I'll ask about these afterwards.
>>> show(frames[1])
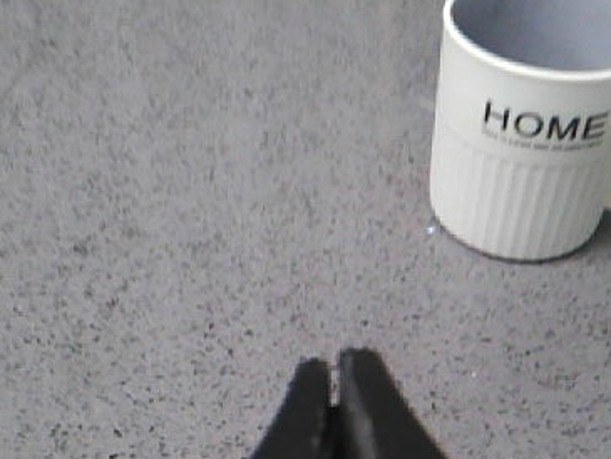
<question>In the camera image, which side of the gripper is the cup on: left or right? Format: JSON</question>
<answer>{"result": "right"}</answer>
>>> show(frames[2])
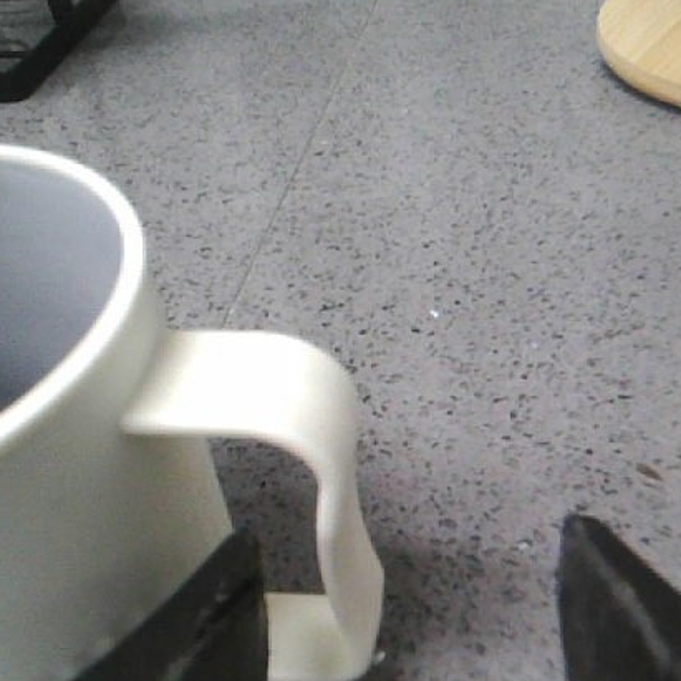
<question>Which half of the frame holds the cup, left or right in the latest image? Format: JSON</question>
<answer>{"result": "left"}</answer>
